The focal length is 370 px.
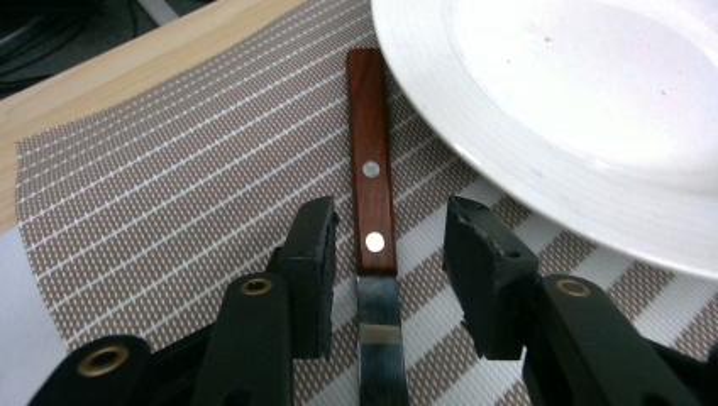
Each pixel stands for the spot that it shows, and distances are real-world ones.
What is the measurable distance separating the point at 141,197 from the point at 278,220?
0.05 metres

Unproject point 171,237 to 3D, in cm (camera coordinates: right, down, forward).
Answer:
(-6.7, 1.2, 13.0)

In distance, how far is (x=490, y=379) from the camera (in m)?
0.11

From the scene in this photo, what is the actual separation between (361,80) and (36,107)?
0.16 metres

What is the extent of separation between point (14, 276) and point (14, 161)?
0.06m

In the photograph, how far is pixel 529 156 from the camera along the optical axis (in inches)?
4.21

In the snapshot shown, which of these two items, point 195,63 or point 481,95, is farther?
point 195,63

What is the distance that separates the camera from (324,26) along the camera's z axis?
17.9 centimetres

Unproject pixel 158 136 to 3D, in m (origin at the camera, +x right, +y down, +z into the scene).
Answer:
(-0.083, -0.028, 0.150)

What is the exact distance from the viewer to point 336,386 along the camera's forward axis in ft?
0.36

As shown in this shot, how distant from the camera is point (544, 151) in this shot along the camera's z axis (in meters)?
0.11

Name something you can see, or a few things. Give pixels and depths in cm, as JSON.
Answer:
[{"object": "white plate", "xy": [542, 93], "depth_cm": 14.8}, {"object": "knife", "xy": [373, 220], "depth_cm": 12.5}, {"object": "striped mat", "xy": [170, 195], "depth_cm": 13.7}]

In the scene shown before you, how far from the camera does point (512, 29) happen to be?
0.530ft

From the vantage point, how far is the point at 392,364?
0.11 meters

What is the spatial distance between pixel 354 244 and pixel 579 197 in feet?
0.23

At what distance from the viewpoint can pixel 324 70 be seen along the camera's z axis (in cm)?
16.3

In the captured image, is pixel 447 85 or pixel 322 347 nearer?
pixel 322 347

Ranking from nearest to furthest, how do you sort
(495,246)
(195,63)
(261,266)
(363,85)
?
1. (495,246)
2. (261,266)
3. (363,85)
4. (195,63)
